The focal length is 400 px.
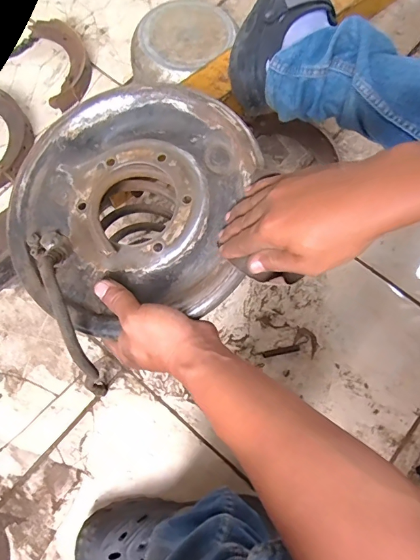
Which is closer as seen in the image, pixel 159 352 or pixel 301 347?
pixel 159 352

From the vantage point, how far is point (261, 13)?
543 millimetres

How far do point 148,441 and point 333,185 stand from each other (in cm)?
49.8

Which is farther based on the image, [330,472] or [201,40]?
[201,40]

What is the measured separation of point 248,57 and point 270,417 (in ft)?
1.583

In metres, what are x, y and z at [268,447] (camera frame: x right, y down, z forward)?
(0.039, 0.111, 0.266)

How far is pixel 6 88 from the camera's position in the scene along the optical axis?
2.655ft

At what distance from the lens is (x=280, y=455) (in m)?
0.259

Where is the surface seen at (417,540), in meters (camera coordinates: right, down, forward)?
(0.108, 0.136, 0.208)

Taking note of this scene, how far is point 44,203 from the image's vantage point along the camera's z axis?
427mm

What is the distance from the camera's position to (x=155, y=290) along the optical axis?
0.399 m

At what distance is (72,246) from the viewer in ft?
1.348

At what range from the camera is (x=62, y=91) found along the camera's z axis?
782 mm

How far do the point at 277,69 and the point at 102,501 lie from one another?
0.661 metres

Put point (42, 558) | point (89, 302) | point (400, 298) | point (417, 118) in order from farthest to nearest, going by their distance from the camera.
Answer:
1. point (400, 298)
2. point (42, 558)
3. point (417, 118)
4. point (89, 302)

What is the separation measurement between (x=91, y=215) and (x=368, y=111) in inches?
13.98

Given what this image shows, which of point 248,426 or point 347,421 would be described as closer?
point 248,426

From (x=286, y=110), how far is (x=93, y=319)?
1.305 ft

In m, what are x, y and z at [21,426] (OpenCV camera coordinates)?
(-0.295, 0.229, 0.624)

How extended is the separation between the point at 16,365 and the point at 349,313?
559mm

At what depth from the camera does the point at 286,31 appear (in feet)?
1.750

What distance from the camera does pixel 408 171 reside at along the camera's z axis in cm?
25.0

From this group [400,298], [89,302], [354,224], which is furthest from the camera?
[400,298]
